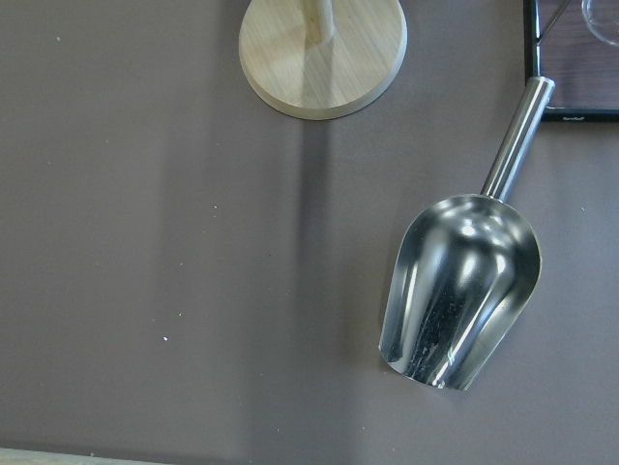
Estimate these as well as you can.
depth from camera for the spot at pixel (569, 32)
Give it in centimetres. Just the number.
37.8
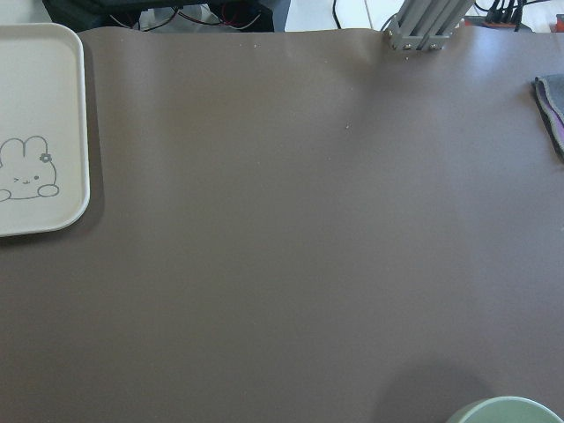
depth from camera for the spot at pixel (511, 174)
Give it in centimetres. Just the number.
46.5
